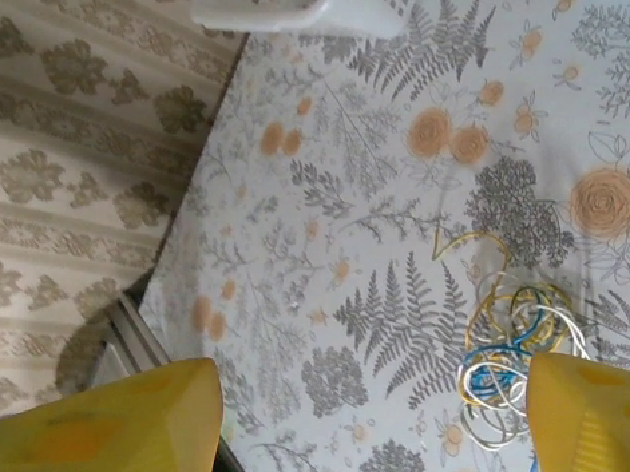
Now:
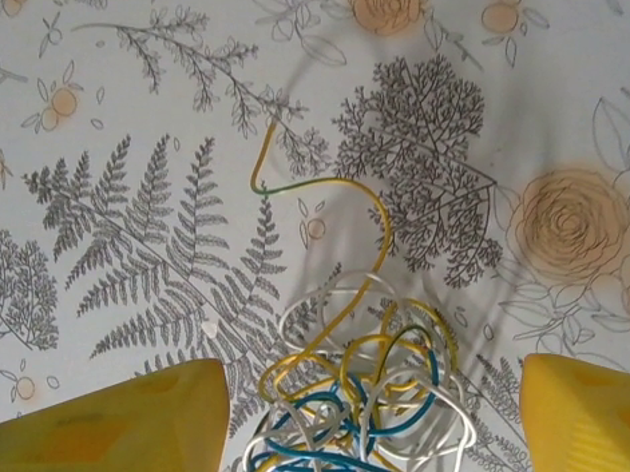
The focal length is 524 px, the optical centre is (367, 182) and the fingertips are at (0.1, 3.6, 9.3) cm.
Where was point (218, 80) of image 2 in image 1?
[406, 222]
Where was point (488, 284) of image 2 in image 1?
[573, 256]
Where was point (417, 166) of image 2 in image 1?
[512, 214]
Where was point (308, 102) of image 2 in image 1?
[450, 210]
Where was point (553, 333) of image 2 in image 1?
[621, 267]
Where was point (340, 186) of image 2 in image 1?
[479, 243]
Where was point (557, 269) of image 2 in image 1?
[606, 230]
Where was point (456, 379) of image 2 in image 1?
[574, 316]
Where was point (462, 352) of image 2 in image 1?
[575, 302]
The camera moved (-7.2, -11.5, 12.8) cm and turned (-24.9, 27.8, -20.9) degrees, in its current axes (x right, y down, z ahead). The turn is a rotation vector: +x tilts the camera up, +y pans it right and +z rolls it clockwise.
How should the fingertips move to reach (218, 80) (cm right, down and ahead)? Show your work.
In image 1: (406, 222)
Lens distortion: small
Without the rotation = (406, 222) rotated by (24.9, -27.8, 20.9) degrees = (161, -61)
Shift in y = -61 - 80 = -141 px
Pixels from centre = -61 - 182 = -243 px
Depth = (focal length * move down - pixels from centre * move ahead) / shift = (524 * (-11.5) - (-243) * 12.8) / (-141) = (-6026 - (-3110.4)) / (-141) = -2915.6 / (-141) = 20.7 cm
Right of the camera = (x - centre x) * depth / focal length = (218 - 367) * 20.7 / 524 = -5.9 cm
Down from the camera = (y - centre y) * depth / focal length = (80 - 182) * 20.7 / 524 = -4.0 cm
From the fingertips = (right, down, depth) - fingertips = (-5.9, -4.0, 20.7) - (0.1, 3.6, 9.3) = (-6.0, -7.6, 11.4) cm
Is that point where the fingertips would close? no
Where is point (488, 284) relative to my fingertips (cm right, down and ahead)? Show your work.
In image 1: (573, 256)
Lens distortion: small
Without the rotation = (573, 256) rotated by (24.9, -27.8, 20.9) degrees = (315, 47)
Shift in y = 47 - 284 = -237 px
Pixels from centre = 47 - 182 = -135 px
Depth = (focal length * move down - pixels from centre * move ahead) / shift = (524 * (-11.5) - (-135) * 12.8) / (-237) = (-6026 - (-1728)) / (-237) = -4298 / (-237) = 18.1 cm
Right of the camera = (x - centre x) * depth / focal length = (488 - 367) * 18.1 / 524 = 4.2 cm
Down from the camera = (y - centre y) * depth / focal length = (284 - 182) * 18.1 / 524 = 3.5 cm
From the fingertips = (right, down, depth) - fingertips = (4.2, 3.5, 18.1) - (0.1, 3.6, 9.3) = (4.1, -0.1, 8.8) cm
Is that point where the fingertips would close? no
